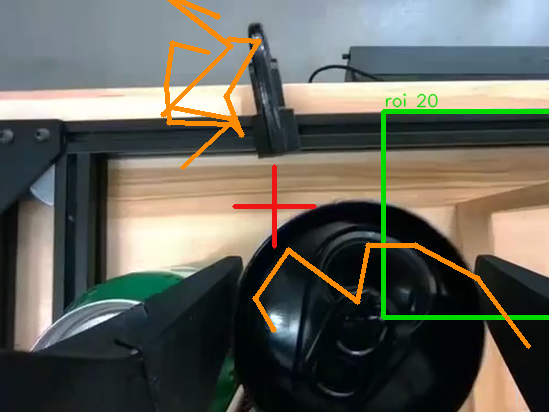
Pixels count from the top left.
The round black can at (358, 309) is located 16 mm from the end effector's fingertips.
